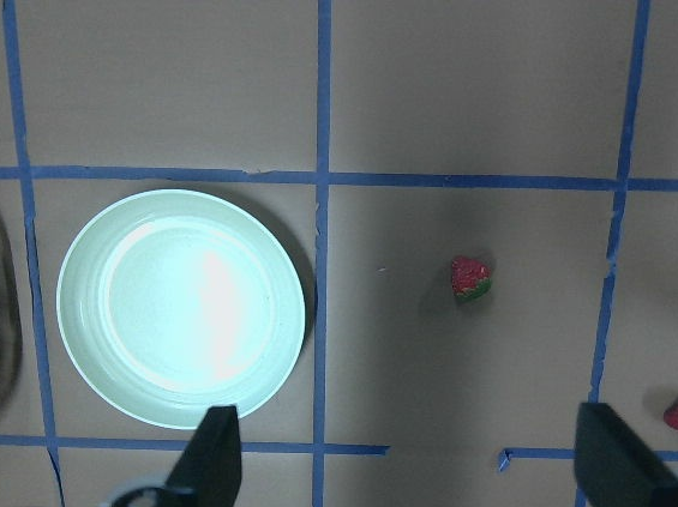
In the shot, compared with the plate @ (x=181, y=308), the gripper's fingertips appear lower.
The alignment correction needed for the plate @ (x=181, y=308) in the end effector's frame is 17.2 centimeters to the left and 4.4 centimeters down.
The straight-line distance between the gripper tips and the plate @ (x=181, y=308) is 34.9 centimeters.
